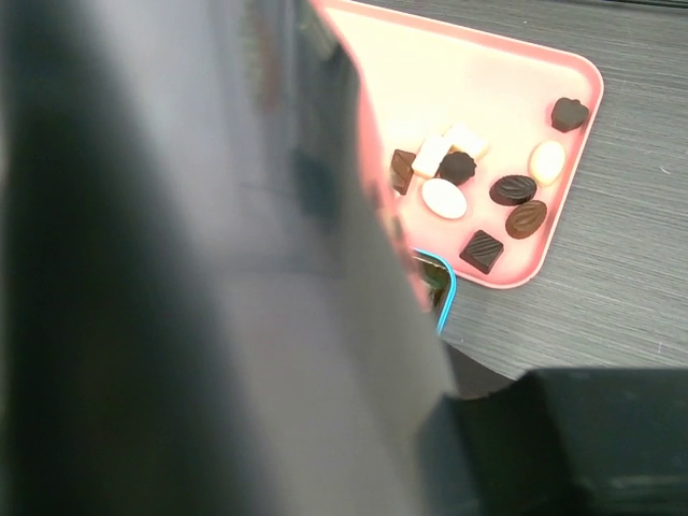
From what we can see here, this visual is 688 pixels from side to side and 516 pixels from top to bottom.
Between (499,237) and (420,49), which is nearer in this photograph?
(499,237)

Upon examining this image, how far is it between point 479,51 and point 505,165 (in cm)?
11.7

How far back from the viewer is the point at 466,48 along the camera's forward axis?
15.32 inches

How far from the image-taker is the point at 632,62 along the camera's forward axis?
14.26 inches

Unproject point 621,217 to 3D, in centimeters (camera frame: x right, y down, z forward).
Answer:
(22.0, -3.2, 33.2)

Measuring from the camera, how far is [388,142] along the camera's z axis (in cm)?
38.0

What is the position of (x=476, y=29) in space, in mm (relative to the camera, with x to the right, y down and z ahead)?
(124, -216, 396)

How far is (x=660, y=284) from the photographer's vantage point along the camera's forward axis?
316mm

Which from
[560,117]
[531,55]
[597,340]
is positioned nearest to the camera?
[597,340]

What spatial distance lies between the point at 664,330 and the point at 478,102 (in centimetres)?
23.5

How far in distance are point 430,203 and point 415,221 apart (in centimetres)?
2.0

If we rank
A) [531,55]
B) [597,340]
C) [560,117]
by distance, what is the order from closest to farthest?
[597,340] < [560,117] < [531,55]

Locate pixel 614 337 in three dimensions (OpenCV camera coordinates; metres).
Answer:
(0.201, 0.059, 0.312)

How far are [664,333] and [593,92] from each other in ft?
0.669

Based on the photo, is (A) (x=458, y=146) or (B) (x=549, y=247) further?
(A) (x=458, y=146)

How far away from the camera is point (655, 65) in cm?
35.9

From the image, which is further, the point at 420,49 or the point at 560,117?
the point at 420,49

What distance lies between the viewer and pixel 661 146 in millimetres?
340

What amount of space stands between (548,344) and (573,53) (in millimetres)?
260

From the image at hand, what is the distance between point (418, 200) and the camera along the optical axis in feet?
1.181

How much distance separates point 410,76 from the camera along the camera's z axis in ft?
1.287

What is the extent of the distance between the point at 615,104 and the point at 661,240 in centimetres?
12.2

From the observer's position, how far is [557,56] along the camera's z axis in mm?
366
